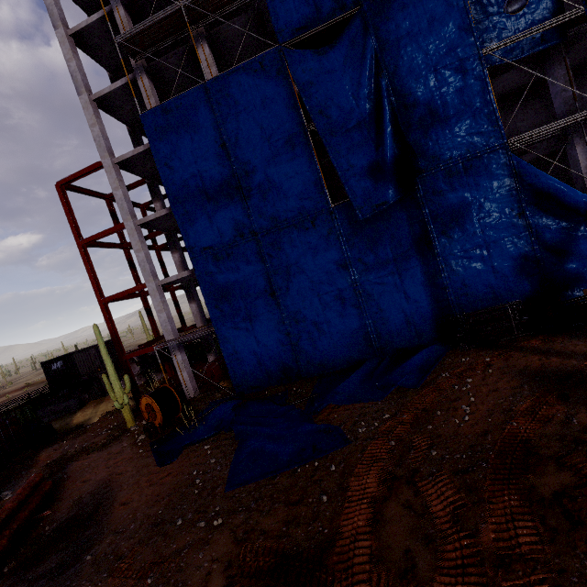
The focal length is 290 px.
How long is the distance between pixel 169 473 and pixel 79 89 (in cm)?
2191

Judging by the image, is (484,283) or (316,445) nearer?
(316,445)

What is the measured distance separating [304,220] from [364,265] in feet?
12.2

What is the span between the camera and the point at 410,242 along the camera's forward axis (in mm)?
13992

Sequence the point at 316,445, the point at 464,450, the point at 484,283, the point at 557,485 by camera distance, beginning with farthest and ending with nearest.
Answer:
the point at 484,283 > the point at 316,445 > the point at 464,450 > the point at 557,485

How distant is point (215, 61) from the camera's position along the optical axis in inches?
718

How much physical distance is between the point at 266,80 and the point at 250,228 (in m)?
7.12

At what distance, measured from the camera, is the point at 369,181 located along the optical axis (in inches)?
536

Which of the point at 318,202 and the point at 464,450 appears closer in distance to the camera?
the point at 464,450

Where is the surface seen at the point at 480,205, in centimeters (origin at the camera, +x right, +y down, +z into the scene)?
(847, -398, 1332)

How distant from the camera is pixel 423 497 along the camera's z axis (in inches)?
251

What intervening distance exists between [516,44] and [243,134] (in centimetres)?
1277

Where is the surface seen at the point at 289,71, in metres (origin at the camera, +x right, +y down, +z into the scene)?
(-0.20, -10.67, 14.08)

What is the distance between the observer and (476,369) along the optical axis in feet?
35.5

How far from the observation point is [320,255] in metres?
14.8

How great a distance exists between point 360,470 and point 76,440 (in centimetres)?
1859

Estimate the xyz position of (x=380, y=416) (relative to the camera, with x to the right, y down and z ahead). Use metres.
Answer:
(2.92, 4.15, 9.88)

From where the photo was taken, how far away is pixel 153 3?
693 inches

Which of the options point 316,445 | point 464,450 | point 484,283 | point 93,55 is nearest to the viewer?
point 464,450

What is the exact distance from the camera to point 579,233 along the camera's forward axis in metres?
12.7

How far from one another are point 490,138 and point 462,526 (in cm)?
1456

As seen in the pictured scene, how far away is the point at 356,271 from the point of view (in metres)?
14.6

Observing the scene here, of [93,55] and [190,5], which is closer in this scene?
[190,5]
